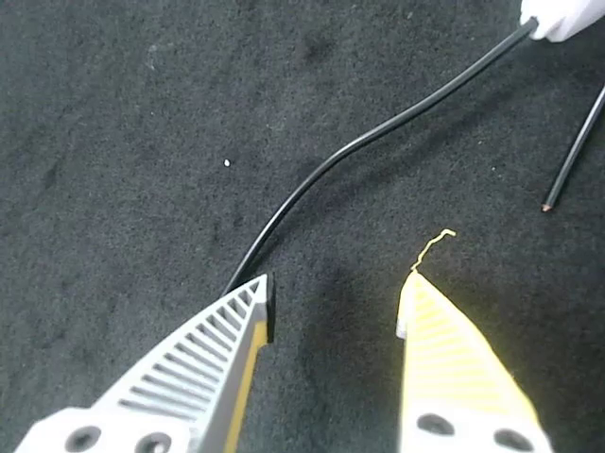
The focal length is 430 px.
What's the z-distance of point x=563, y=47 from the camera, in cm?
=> 13.8 cm
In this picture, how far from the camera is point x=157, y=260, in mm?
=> 155 mm
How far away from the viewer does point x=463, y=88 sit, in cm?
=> 14.2 cm
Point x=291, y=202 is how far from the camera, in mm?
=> 145 mm
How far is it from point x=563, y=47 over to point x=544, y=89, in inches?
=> 0.6 in
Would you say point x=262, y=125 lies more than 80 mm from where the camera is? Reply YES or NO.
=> YES
